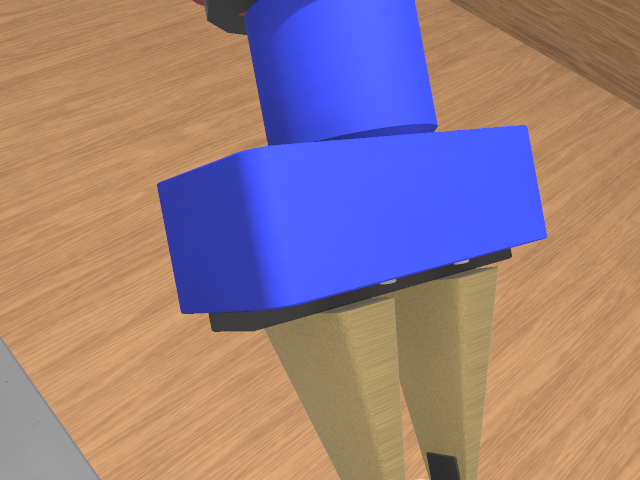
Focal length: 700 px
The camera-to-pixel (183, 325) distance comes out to 4.4ft.
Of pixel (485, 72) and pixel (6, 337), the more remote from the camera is pixel (485, 72).
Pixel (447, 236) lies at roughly 0.7ft from the camera.
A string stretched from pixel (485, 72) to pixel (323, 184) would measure 6.7ft.
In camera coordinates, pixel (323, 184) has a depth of 0.6ft.
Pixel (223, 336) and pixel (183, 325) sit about 0.3ft from each other.
